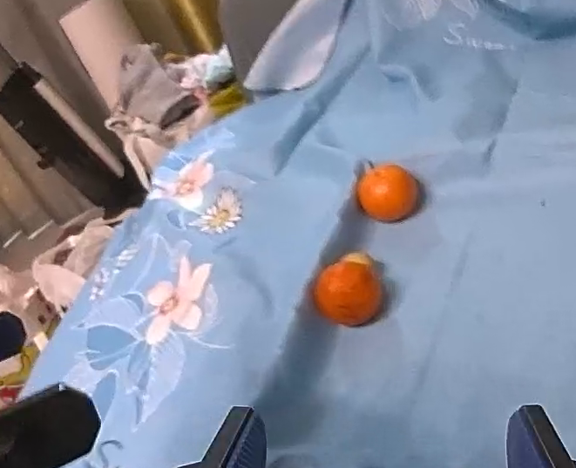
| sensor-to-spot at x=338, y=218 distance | 39.9 cm |
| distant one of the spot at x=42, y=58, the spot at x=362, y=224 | The spot at x=42, y=58 |
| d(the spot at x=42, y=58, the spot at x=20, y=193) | 69.0 cm |
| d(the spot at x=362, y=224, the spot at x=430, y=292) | 9.4 cm |
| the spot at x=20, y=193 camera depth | 199.8 cm |
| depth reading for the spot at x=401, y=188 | 40.0 cm |
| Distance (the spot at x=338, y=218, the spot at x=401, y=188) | 5.3 cm |
